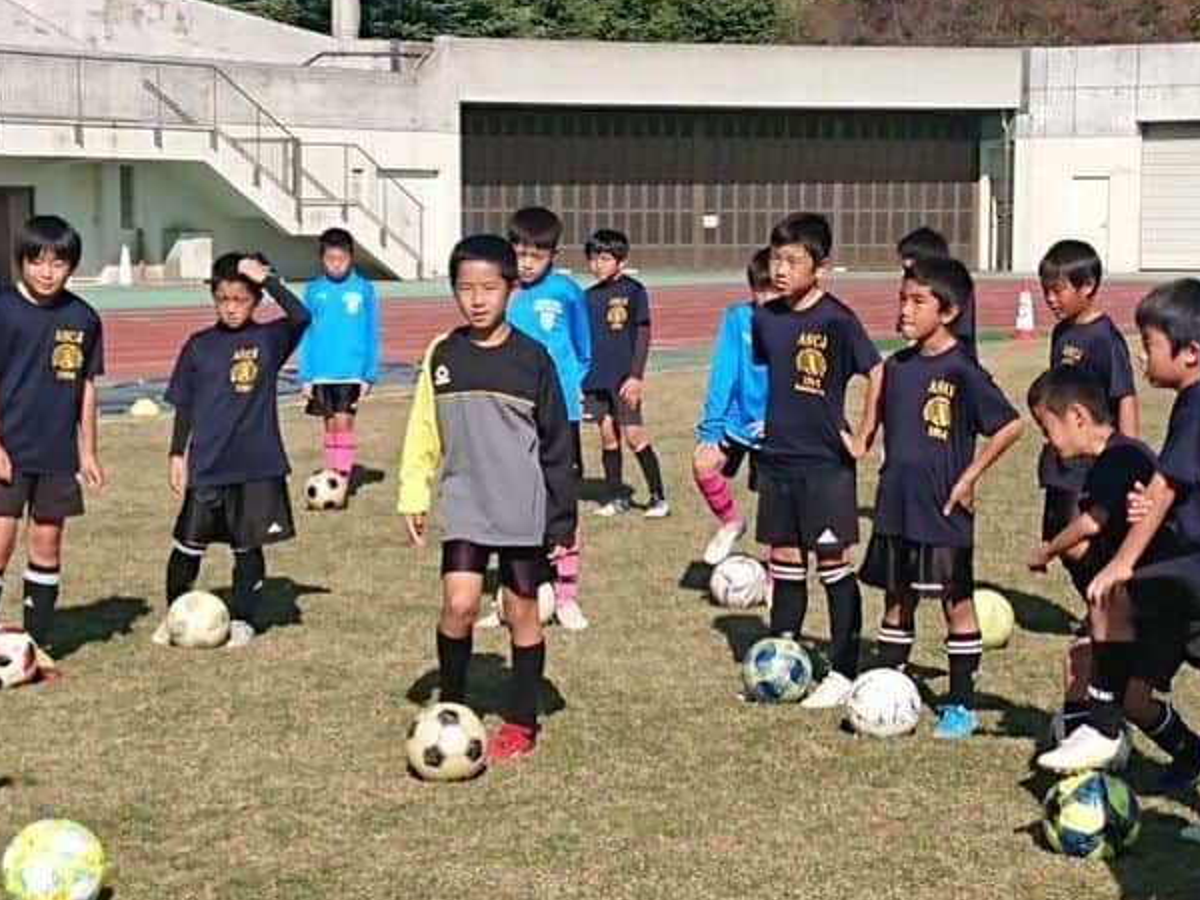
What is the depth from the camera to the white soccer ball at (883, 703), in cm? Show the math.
Edge pixels: (844, 703), (922, 703)
Real size across the view ≈ 30.5 cm
Apparent size = 922 − 844 = 78 px
Focal length ≈ 2030 px
Depth = focal length × real size ÷ apparent size = 2030 × 30.5 ÷ 78 = 793.8 cm
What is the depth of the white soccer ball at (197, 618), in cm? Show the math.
Edge pixels: (164, 619), (231, 619)
Real size across the view ≈ 32.4 cm
Apparent size = 231 − 164 = 67 px
Depth = focal length × real size ÷ apparent size = 2030 × 32.4 ÷ 67 = 981.7 cm
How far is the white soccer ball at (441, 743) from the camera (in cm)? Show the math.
Edge pixels: (404, 742), (488, 742)
Real size across the view ≈ 30.2 cm
Apparent size = 488 − 404 = 84 px
Depth = focal length × real size ÷ apparent size = 2030 × 30.2 ÷ 84 = 729.8 cm
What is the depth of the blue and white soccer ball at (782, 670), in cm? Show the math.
Edge pixels: (741, 671), (814, 671)
Real size across the view ≈ 30.8 cm
Apparent size = 814 − 741 = 73 px
Depth = focal length × real size ÷ apparent size = 2030 × 30.8 ÷ 73 = 856.5 cm
